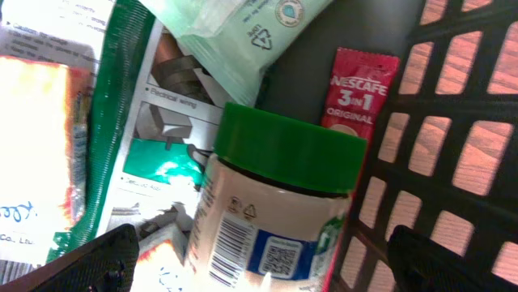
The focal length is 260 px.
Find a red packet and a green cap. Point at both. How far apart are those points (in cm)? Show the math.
Red packet: at (364, 70), depth ~ 14.7 cm
Green cap: at (304, 155), depth ~ 9.2 cm
Gap in the image plane ~ 6.3 cm
Depth gap = 14.7 - 9.2 = 5.5 cm
Straight-line distance = sqrt(gap in the image plane**2 + depth gap**2) = sqrt(6.3**2 + 5.5**2) = 8.4 cm
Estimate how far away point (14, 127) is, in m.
0.107
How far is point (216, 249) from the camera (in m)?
0.102
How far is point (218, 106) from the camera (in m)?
0.141
